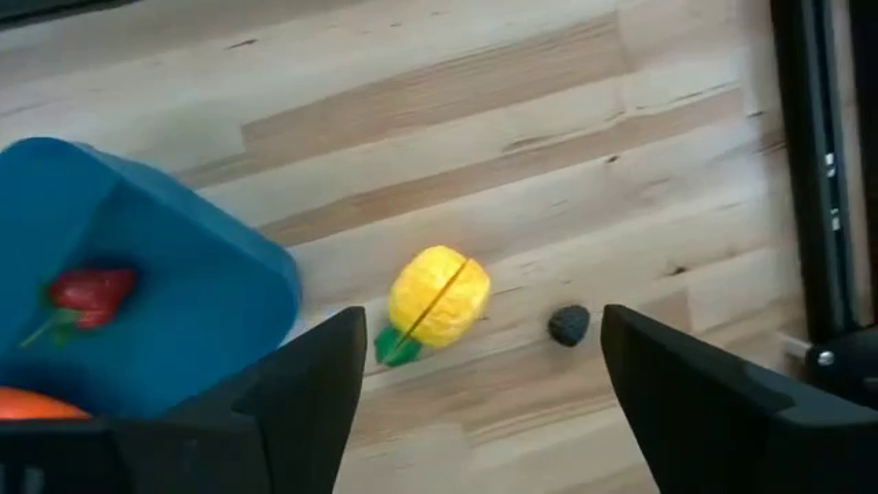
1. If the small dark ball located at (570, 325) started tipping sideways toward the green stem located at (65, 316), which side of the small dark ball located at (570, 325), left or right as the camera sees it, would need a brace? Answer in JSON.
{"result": "left"}
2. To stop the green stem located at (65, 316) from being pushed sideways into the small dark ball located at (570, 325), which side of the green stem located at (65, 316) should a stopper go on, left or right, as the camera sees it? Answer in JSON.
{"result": "right"}
